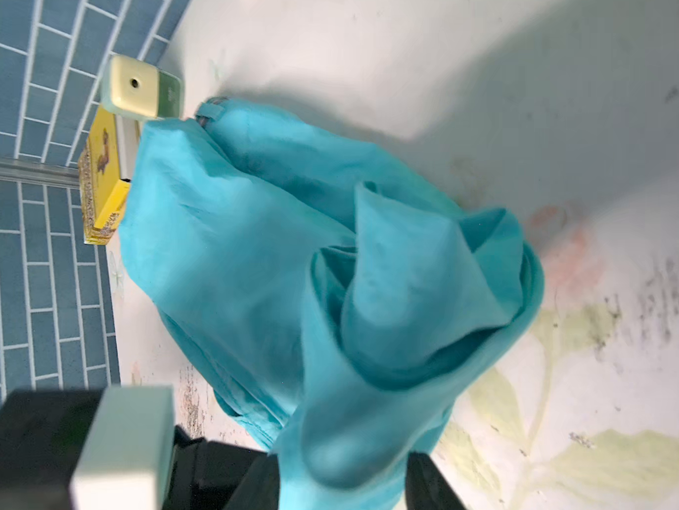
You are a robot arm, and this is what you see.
Input: distance from the pants at (x=238, y=252) to the spot at pixel (x=616, y=394)?
[A] 38.1 cm
[B] 23.5 cm
Output: B
Input: which one closer to camera, the spot at pixel (x=12, y=356) or the pants at (x=238, y=252)?
[A] the spot at pixel (x=12, y=356)
[B] the pants at (x=238, y=252)
Output: B
Input: Is the spot at pixel (x=457, y=500) more distant from the camera than 16 cm?
[A] Yes
[B] No
Output: B
Input: Distance from the spot at pixel (x=245, y=317) to the spot at pixel (x=619, y=84)?
[A] 42.3 cm
[B] 25.3 cm
Output: B
Input: In the actual world, the spot at pixel (x=656, y=191) is how far from the spot at pixel (x=12, y=356)?
[A] 90.5 cm
[B] 59.9 cm
Output: A
Input: How much is the distance from the spot at pixel (x=248, y=38) to the spot at pixel (x=457, y=500)?
[A] 39.4 cm
[B] 75.2 cm
[C] 20.7 cm
Output: A
Input: depth of the spot at pixel (x=619, y=84)
[A] 10.2 cm
[B] 15.6 cm
Output: B
